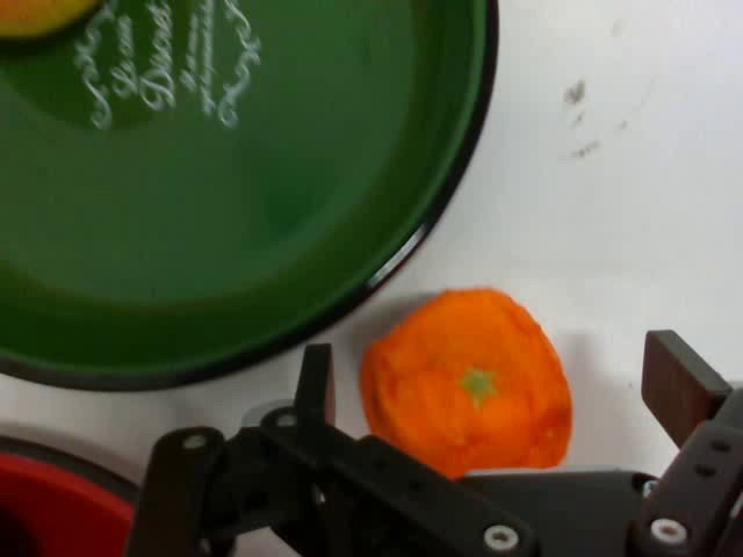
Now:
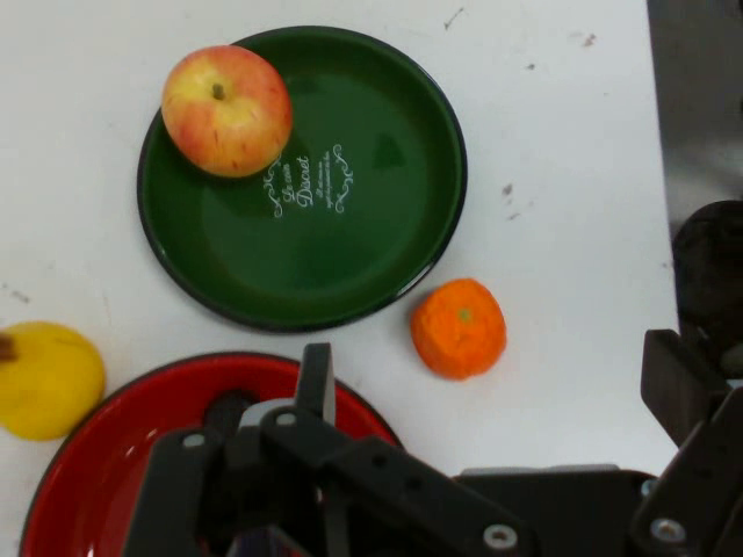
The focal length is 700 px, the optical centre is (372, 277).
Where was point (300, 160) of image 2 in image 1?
[152, 10]
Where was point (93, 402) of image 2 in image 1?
out of view
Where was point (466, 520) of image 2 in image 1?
on the gripper
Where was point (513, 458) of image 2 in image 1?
out of view
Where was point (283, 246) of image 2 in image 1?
[105, 189]
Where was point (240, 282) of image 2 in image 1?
[5, 262]
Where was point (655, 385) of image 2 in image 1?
on the gripper
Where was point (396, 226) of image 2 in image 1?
[343, 159]
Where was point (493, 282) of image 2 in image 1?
[539, 287]
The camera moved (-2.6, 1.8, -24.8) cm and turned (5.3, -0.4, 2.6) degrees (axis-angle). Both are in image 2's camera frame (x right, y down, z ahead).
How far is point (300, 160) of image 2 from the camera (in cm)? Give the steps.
Match in image 1: (152, 10)
Lens distortion: small
With the camera's turn undone = (152, 10) rotated by (-5.3, 0.4, -2.6) degrees = (154, 92)
Shift in x = 154 - 300 = -146 px
Pixels from centre = 154 - 372 = -218 px
Depth = (focal length × move right - pixels from centre × move ahead) / shift = (700 × (-2.6) - (-218) × (-24.8)) / (-146) = (-1820 - 5406.4) / (-146) = -7226.4 / (-146) = 49.5 cm
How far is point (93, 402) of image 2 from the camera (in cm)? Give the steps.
Match in image 1: out of view, so can't triangulate
Depth by eye ≈ 43.6 cm
